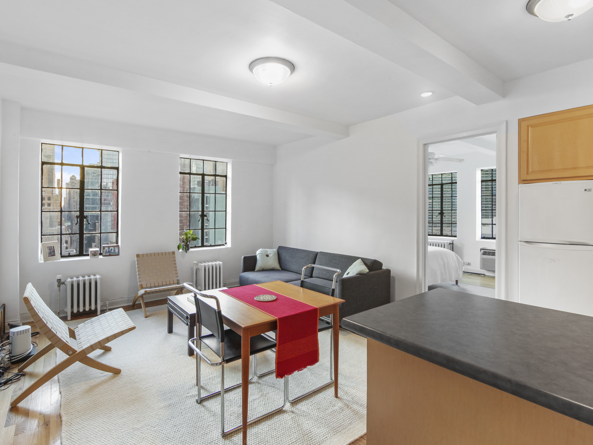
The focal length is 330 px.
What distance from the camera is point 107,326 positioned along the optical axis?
9.80 feet

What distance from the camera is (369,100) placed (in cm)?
374

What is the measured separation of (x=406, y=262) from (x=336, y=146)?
2.11m

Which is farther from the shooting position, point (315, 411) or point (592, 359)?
point (315, 411)

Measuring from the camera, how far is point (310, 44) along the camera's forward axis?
2483mm

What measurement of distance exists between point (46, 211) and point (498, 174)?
18.4 feet

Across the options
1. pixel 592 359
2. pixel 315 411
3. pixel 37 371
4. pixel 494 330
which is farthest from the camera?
pixel 37 371

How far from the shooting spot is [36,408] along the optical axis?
241 cm

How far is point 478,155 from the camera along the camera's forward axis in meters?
7.26

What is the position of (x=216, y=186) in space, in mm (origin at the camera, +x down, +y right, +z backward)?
(-663, -1454, -5935)

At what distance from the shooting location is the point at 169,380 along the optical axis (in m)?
2.81

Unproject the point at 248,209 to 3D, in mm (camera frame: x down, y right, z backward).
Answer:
(-258, -900, -6145)

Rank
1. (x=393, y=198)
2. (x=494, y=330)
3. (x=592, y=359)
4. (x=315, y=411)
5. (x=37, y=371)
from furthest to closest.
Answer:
(x=393, y=198)
(x=37, y=371)
(x=315, y=411)
(x=494, y=330)
(x=592, y=359)

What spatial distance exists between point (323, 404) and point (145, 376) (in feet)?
5.12

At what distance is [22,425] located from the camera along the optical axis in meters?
2.22

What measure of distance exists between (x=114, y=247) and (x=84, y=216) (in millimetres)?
607

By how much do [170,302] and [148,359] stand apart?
2.15 ft

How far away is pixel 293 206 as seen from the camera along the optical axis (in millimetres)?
5991

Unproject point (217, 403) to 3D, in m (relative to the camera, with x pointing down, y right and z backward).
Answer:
(1.35, -0.59, -2.48)

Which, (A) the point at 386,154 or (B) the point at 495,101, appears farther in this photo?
(A) the point at 386,154

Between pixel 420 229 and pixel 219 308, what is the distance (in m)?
2.84

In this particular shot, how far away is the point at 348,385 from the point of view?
275cm

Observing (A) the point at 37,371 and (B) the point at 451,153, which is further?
(B) the point at 451,153
